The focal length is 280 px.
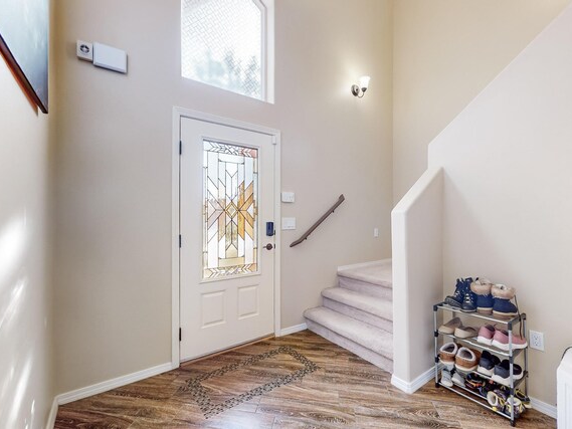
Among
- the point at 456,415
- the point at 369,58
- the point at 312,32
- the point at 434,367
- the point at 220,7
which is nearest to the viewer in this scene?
the point at 456,415

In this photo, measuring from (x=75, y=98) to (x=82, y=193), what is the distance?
635mm

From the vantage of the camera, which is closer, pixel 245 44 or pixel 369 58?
pixel 245 44

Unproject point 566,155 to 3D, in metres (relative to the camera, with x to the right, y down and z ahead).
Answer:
(1.67, -0.35, 1.66)

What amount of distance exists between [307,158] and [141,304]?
2126 mm

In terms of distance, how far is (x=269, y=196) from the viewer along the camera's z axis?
278cm

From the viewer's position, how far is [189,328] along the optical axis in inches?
92.0

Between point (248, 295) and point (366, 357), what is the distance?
3.88ft

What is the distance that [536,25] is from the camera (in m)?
2.85

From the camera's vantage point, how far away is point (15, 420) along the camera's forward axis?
39.3 inches

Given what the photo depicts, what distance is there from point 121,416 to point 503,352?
2399mm

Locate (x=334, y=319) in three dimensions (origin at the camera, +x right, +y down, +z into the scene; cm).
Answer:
(49, 106, 280)

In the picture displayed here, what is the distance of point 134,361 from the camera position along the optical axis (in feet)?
6.82

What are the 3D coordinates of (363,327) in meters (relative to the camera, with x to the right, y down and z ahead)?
(0.72, 1.05, 2.60)

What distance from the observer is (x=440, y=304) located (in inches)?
79.7

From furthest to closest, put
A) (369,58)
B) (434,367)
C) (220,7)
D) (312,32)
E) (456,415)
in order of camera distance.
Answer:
(369,58) > (312,32) > (220,7) > (434,367) > (456,415)

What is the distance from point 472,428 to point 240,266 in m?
1.99

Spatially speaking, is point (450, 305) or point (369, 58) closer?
point (450, 305)

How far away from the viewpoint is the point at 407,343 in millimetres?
1965

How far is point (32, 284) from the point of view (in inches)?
51.2

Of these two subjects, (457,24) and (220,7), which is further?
(457,24)

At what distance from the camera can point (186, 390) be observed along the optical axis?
199cm

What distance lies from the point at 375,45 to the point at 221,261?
3.48m
